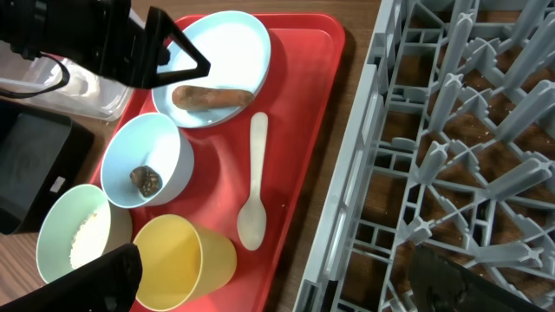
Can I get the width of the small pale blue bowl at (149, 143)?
roughly 0.115 m
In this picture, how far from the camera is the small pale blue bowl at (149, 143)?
roughly 0.371 m
